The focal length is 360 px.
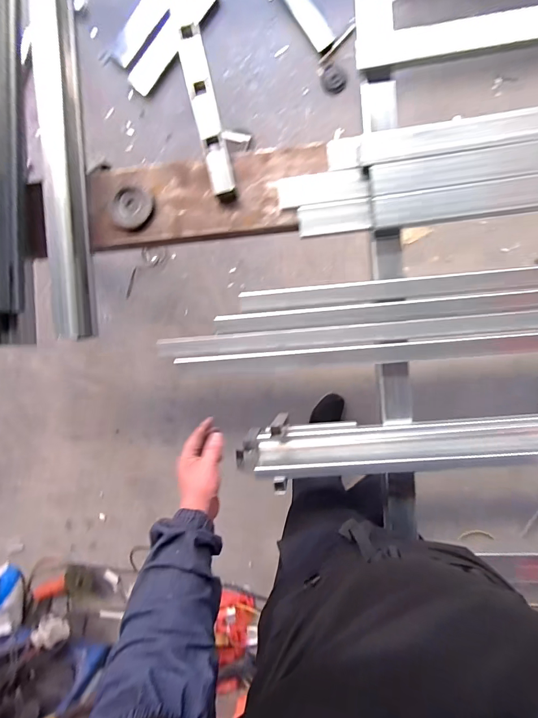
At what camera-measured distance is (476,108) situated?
140.2 cm

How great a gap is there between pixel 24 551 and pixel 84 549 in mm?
253

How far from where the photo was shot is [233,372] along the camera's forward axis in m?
1.441

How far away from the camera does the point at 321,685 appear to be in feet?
0.950

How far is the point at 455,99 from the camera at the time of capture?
4.578 ft

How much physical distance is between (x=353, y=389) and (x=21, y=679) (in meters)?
1.509

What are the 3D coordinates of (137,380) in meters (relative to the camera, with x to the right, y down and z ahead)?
(-0.536, 0.089, 1.485)

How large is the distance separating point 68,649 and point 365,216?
5.604ft

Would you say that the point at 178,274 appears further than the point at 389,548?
Yes

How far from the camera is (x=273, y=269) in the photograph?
4.730ft

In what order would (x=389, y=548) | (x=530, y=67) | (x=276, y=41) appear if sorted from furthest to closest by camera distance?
(x=276, y=41), (x=530, y=67), (x=389, y=548)

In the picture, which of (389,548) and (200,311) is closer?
(389,548)

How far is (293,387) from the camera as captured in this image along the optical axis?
1.460 meters

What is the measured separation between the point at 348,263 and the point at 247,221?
0.765 meters

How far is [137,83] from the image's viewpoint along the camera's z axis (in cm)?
160.4

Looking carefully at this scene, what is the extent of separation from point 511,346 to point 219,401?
1131 millimetres

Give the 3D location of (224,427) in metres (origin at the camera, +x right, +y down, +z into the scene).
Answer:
(-0.182, 0.276, 1.475)

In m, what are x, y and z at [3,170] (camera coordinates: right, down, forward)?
(-0.495, -0.351, 0.678)

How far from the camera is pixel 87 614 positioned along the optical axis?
1481 mm

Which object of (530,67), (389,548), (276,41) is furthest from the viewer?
(276,41)

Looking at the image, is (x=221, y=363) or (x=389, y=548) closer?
(x=389, y=548)

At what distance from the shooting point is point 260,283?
4.765ft

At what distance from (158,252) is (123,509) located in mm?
1049
